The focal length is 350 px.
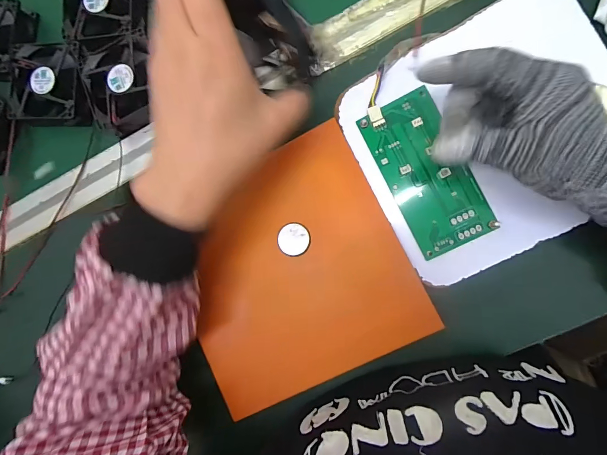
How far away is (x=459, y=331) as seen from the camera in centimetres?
30.9

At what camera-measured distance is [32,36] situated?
0.39 meters

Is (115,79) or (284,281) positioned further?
(115,79)

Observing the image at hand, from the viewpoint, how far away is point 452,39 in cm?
29.1

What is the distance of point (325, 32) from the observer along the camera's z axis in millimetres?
328

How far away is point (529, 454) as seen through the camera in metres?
0.20

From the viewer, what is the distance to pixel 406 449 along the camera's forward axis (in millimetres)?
221

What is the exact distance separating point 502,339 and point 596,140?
180 millimetres

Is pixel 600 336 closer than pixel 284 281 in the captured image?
No

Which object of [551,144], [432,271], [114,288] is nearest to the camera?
[551,144]

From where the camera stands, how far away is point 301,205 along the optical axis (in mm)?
309

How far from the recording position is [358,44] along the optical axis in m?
0.33

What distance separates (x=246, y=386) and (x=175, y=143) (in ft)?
0.69

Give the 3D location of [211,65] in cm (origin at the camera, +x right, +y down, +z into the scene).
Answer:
(-5.2, -9.2, 19.9)

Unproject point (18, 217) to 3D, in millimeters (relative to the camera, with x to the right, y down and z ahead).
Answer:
(-312, -11, 392)

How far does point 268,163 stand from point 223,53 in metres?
0.12

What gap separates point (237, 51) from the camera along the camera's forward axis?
0.680ft

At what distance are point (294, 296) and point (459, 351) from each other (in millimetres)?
151

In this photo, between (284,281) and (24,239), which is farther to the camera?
(24,239)

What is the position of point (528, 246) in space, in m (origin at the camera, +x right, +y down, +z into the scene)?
(0.183, 0.015, 0.277)

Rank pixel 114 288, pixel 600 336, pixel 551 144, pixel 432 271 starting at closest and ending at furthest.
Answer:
pixel 551 144 → pixel 114 288 → pixel 432 271 → pixel 600 336

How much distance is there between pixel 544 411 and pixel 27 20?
599 millimetres

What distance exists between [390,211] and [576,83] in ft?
0.49
